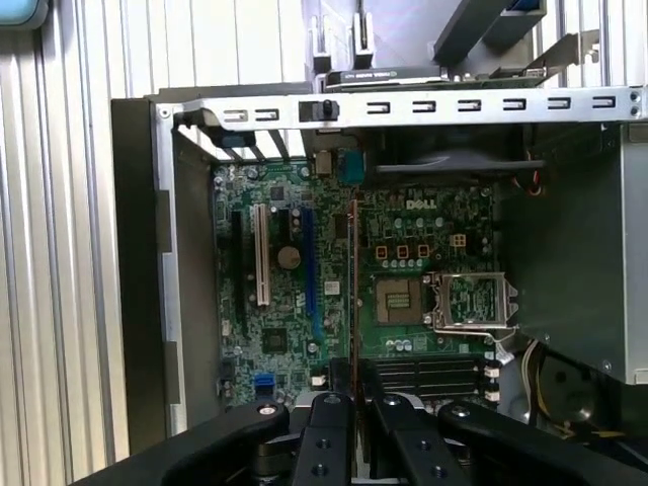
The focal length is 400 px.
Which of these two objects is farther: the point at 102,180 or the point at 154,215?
the point at 102,180

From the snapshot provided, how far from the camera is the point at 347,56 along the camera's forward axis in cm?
35.2

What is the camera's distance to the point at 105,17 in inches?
13.98

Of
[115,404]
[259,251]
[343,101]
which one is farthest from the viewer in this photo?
[115,404]

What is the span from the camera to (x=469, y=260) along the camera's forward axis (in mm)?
353

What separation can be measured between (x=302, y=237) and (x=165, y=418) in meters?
0.189

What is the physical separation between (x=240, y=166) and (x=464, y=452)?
30.0 cm

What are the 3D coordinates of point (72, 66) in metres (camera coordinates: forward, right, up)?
(0.357, -0.228, 0.164)

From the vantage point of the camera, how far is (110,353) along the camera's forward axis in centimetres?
36.6

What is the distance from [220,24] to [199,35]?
0.068ft

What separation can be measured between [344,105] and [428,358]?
0.246 m

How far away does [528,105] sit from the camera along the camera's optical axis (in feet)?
0.630

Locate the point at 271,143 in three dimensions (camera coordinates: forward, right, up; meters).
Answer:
(0.292, -0.039, 0.076)

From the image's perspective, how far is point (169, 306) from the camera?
0.201 meters

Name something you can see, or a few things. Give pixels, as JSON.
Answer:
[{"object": "ram", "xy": [353, 289]}]

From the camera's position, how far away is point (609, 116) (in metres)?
0.193

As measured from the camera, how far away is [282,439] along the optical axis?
103 mm
